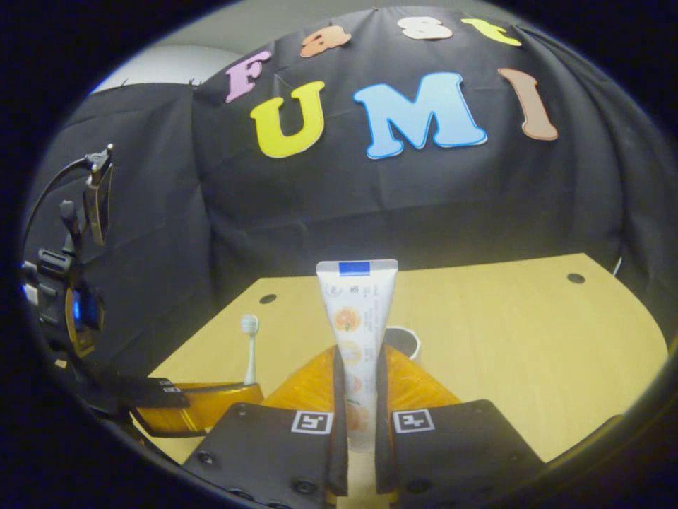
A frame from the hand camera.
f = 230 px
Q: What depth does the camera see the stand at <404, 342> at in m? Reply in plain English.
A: Relative to the camera, the stand at <404, 342> sits at a depth of 0.234 m.
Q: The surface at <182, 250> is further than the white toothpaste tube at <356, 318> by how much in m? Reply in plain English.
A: The difference in camera distance, the surface at <182, 250> minus the white toothpaste tube at <356, 318>, is 0.662 m.
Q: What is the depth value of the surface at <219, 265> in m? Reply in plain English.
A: The picture puts the surface at <219, 265> at a depth of 0.867 m.
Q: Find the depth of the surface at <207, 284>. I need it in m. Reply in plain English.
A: The picture puts the surface at <207, 284> at a depth of 0.831 m.
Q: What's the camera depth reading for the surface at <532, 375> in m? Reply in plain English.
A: The camera sees the surface at <532, 375> at a depth of 0.160 m.
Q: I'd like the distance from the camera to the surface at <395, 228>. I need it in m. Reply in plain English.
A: The picture puts the surface at <395, 228> at a depth of 0.626 m.
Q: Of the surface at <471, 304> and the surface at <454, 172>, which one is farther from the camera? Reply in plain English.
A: Comparing the surface at <471, 304> and the surface at <454, 172>, the more distant object is the surface at <454, 172>.
